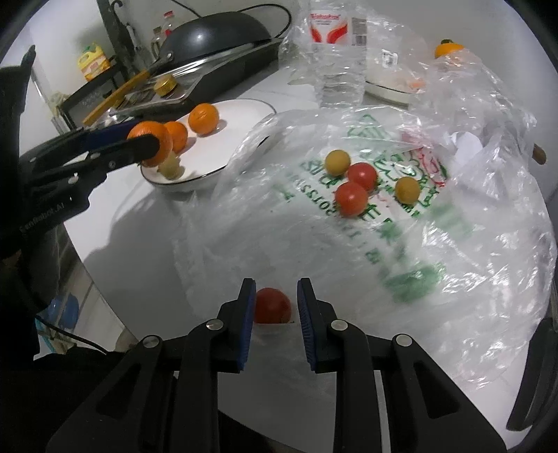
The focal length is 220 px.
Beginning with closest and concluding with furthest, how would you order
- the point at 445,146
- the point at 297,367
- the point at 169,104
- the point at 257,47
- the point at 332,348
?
1. the point at 332,348
2. the point at 297,367
3. the point at 445,146
4. the point at 169,104
5. the point at 257,47

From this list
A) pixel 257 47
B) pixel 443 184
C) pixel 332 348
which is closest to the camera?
pixel 332 348

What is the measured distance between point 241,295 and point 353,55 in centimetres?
26.7

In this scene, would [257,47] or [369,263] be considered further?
[257,47]

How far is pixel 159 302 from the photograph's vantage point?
155 millimetres

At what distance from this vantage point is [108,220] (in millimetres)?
222

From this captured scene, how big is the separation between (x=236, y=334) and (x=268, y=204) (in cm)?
13.0

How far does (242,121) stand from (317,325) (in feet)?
0.886

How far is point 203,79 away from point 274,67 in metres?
0.285

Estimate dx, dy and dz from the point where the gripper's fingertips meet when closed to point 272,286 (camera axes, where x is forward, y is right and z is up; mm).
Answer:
(19, -3, -5)

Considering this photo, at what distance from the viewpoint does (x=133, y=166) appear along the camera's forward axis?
0.282 m

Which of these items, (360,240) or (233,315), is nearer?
(233,315)

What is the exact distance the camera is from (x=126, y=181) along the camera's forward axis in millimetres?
263

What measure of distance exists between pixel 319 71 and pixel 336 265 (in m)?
0.235

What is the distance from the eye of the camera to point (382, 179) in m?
0.190

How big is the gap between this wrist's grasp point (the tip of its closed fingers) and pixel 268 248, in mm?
42

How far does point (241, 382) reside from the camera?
117mm

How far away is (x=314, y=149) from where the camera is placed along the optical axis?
208 mm

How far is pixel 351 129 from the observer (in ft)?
0.667

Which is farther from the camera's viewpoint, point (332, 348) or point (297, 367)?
point (297, 367)

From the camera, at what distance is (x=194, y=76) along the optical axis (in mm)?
266

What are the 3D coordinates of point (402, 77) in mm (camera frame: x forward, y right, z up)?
(229, 197, 234)

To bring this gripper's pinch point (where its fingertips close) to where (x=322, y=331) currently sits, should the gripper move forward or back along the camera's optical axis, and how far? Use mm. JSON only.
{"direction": "back", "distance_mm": 53}

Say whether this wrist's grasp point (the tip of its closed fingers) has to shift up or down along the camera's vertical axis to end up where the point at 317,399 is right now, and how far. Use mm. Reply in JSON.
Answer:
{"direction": "down", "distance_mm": 74}

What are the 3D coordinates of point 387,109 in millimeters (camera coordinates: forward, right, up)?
(177, 117, 124)

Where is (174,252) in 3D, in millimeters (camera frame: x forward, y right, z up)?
(177, -91, -22)

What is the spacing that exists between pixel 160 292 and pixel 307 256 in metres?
0.128
